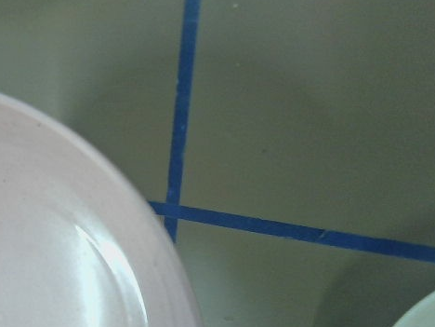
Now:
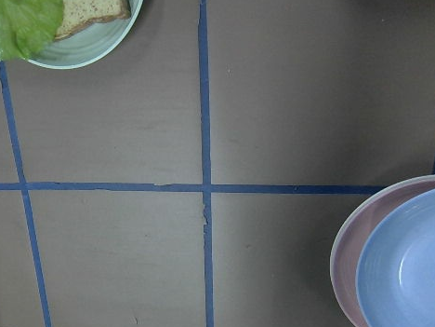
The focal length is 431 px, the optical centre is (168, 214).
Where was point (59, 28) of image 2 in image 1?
out of view
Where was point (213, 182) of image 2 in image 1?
[183, 202]
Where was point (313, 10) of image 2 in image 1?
out of view
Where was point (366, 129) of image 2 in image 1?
out of view
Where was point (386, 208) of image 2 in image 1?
out of view
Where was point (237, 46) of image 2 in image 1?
out of view
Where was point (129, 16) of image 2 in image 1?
out of view
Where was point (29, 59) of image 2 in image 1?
out of view
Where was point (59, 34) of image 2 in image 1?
out of view
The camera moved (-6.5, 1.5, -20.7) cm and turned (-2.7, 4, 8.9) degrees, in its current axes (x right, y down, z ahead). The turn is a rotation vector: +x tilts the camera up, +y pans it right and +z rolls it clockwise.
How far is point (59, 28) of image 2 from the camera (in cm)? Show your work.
Match in image 1: out of view, so can't triangulate
Estimated depth: about 45.2 cm
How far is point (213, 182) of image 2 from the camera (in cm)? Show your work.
Match in image 1: (183, 202)
Lens distortion: small
Without the rotation = (183, 202) rotated by (2.7, -4, -8.9) degrees = (149, 182)
Parallax in x = 149 - 213 = -64 px
Pixels from centre = 149 - 168 = -19 px
Depth = (focal length * move right - pixels from centre * move ahead) / parallax = (431 * (-6.5) - (-19) * (-20.7)) / (-64) = (-2801.5 - 393.3) / (-64) = -3194.8 / (-64) = 49.9 cm
